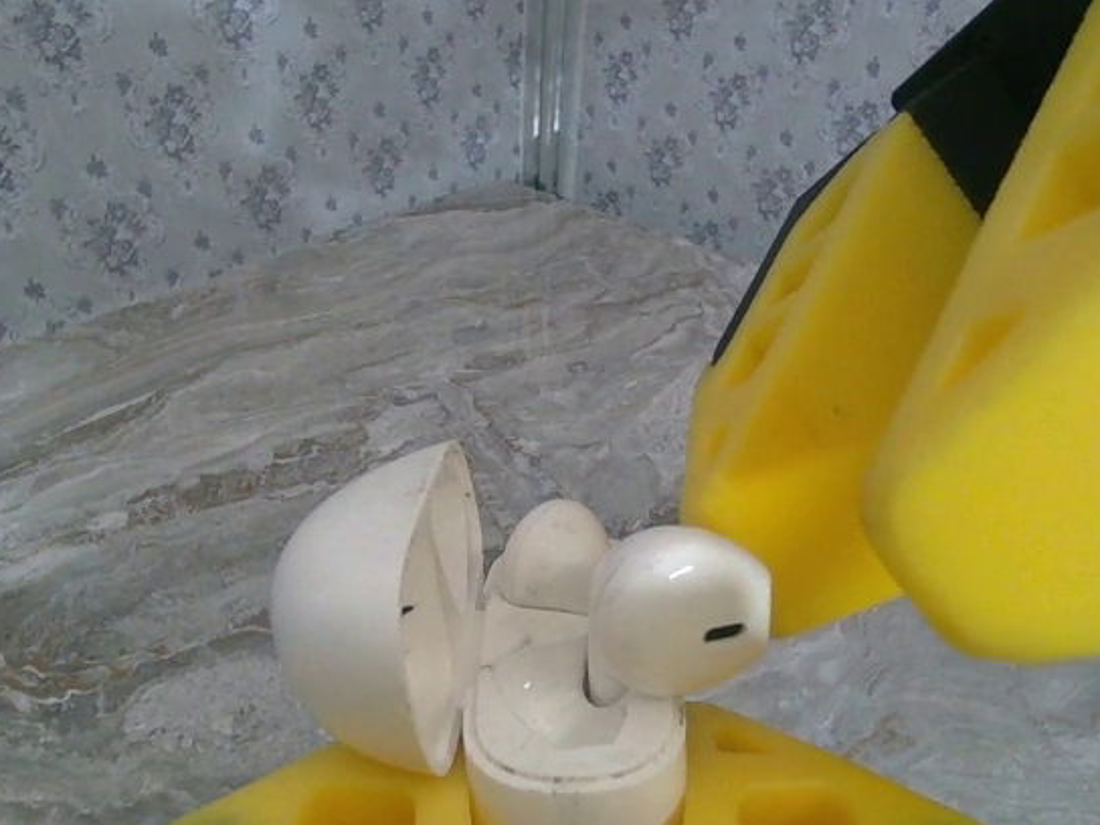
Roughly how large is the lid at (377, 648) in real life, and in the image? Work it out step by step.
Real size ≈ 2.8 cm
Edge pixels: (377, 470), (377, 759)
Size in pixels = 759 - 470 = 289 px
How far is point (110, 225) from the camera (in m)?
0.519
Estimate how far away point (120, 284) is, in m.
0.538
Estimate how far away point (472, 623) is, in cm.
8.1
